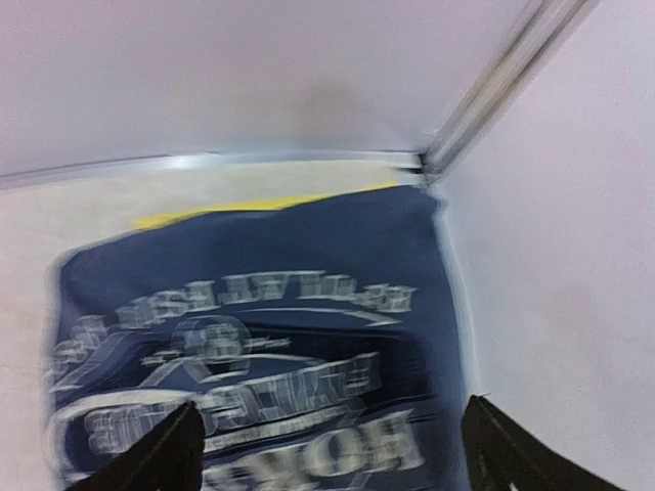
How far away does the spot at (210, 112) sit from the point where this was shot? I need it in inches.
Looks like 11.2 in.
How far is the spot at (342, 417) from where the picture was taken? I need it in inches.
Roughly 7.4 in.
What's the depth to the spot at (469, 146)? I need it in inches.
The depth is 13.8 in.
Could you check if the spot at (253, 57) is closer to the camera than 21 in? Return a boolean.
True
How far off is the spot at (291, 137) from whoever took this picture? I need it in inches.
13.5 in from the camera.
